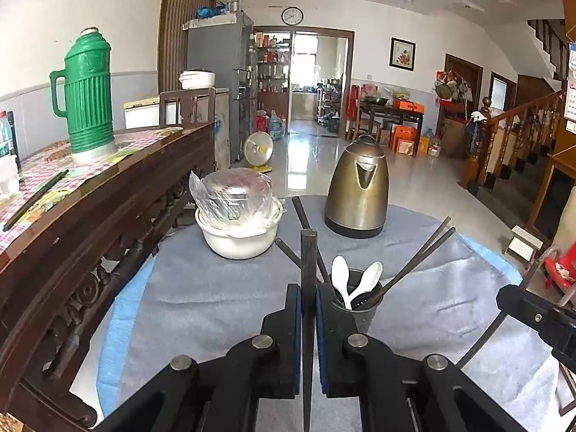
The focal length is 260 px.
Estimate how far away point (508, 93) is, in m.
3.793
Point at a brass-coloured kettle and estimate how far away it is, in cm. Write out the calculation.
Position in the image: (359, 192)
Edge pixels: (351, 237), (366, 136)
Size in the image = sqrt((366 - 351)^2 + (237 - 136)^2) = 102 px
Actual size ≈ 24.2 cm
Depth = focal length * actual size / size in the image = 260 * 24.2 / 102 = 61.7 cm
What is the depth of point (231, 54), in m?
2.264
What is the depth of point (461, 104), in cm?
405.8
